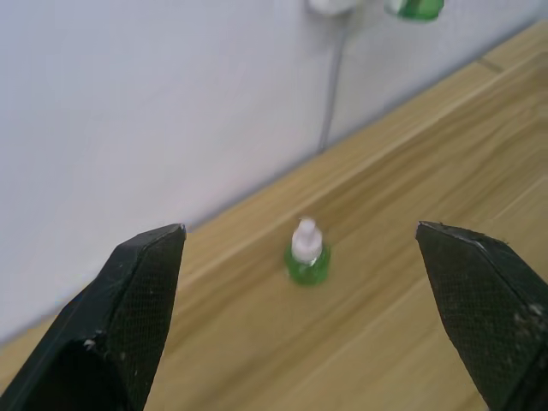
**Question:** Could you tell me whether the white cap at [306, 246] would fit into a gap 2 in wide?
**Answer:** yes

